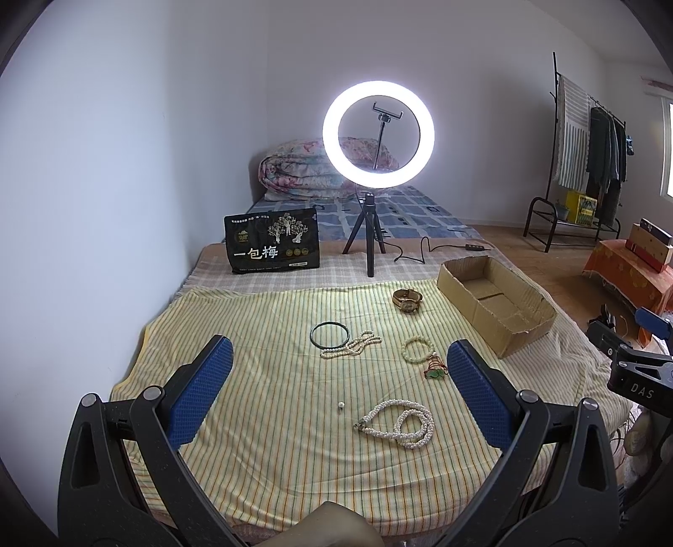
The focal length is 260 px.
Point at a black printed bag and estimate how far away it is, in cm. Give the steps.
Pixel: (271, 240)
Edges: (226, 245), (319, 237)
Size in the image = √((319 − 226)² + (245 − 237)²) = 93 px
Real size ≈ 23.5 cm
Distance = focal length × real size ÷ size in the image = 260 × 23.5 ÷ 93 = 65.7 cm
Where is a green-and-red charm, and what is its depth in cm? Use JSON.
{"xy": [435, 373], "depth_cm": 36.1}
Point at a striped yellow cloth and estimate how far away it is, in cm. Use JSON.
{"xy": [261, 421], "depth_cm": 29.2}
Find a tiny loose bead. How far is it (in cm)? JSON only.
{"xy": [341, 405], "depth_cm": 32.2}
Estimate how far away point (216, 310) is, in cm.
49.1
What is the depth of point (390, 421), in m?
0.299
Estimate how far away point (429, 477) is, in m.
0.217
